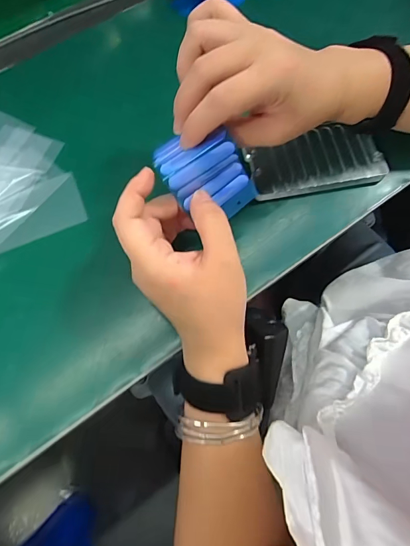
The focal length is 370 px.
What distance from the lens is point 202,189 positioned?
0.265m

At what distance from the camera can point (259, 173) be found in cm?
33.0

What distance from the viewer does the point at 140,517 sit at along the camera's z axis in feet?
2.979

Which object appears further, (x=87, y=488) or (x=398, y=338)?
(x=87, y=488)

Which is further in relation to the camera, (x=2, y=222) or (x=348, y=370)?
(x=2, y=222)

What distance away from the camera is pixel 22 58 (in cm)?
37.8

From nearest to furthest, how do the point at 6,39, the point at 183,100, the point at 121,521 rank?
the point at 183,100 < the point at 6,39 < the point at 121,521

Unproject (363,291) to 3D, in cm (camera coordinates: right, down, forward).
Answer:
(14.0, 1.5, 33.1)

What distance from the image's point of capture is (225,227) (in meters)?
0.245

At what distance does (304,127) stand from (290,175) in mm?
72

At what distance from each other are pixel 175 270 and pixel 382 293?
0.599 ft

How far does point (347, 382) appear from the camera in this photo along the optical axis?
232 mm

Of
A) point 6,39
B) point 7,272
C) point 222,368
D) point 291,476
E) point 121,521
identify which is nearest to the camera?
point 291,476

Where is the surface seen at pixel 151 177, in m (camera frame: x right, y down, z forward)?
(-0.037, -0.067, 0.251)

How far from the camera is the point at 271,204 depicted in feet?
1.099

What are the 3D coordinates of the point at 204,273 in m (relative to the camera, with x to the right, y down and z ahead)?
(0.000, -0.001, 0.243)

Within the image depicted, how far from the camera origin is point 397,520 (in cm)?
13.5

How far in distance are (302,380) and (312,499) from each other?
18.9cm

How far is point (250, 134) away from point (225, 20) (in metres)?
0.076

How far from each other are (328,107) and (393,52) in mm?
75

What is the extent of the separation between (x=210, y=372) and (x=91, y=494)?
2.698ft

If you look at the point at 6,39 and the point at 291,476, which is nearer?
the point at 291,476

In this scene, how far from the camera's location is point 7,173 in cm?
33.8
